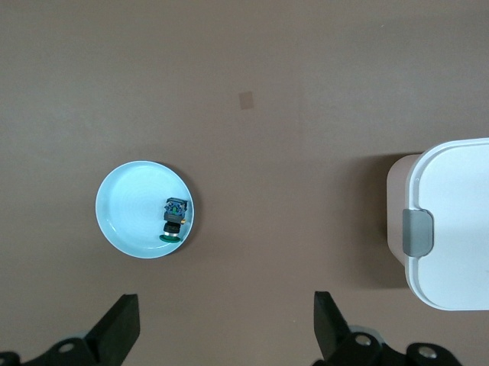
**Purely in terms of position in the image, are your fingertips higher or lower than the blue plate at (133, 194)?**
lower

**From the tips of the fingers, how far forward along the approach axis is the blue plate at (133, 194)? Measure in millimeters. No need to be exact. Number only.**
400

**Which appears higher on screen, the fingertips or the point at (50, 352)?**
the fingertips

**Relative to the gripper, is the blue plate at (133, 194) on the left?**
yes

